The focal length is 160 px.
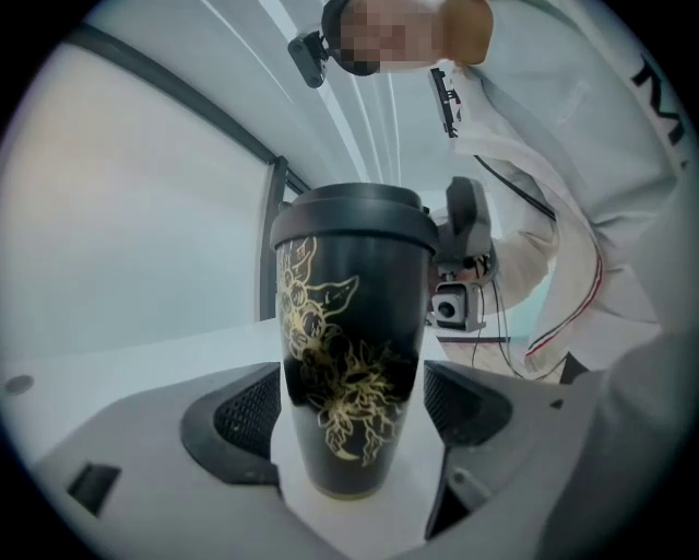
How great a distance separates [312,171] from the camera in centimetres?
121.5

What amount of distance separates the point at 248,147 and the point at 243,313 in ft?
3.452

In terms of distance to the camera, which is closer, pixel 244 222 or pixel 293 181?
pixel 244 222

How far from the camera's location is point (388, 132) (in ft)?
3.292

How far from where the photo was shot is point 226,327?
0.748m

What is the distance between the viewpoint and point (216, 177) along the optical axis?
0.643m

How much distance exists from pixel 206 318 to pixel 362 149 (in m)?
1.630

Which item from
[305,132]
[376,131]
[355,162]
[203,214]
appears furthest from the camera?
[355,162]

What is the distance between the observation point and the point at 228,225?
0.759 metres

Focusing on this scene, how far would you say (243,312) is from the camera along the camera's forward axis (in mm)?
857

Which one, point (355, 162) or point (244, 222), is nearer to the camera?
point (244, 222)

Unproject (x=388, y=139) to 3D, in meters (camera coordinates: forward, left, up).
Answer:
(1.077, -0.288, 1.132)

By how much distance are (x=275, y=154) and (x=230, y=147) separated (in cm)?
35.4

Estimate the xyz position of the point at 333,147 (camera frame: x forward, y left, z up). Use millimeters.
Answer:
(1178, 160, 1132)

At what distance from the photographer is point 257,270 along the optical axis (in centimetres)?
95.9

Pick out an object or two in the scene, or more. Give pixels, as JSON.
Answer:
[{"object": "travel cup", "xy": [351, 350]}]

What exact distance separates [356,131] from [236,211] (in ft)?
3.356

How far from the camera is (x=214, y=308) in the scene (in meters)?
0.689
